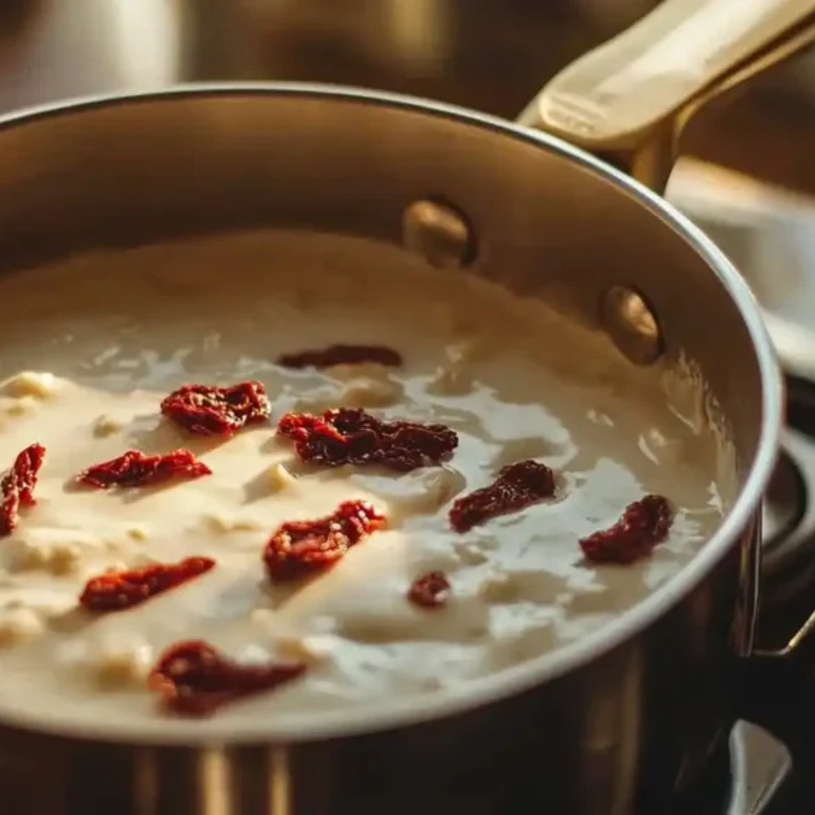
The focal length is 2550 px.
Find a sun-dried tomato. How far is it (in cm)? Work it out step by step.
Location: (367, 439)
Edge pixels: (276, 430), (456, 447)
Size in the image = √((456 - 276)² + (447 - 430)²) = 181 px
Actual size ≈ 3.4 cm
Depth = focal length × actual size / size in the image = 2550 × 3.4 / 181 = 47.9 cm
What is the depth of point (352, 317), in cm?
53.4
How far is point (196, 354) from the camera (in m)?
0.52
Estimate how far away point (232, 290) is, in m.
0.54
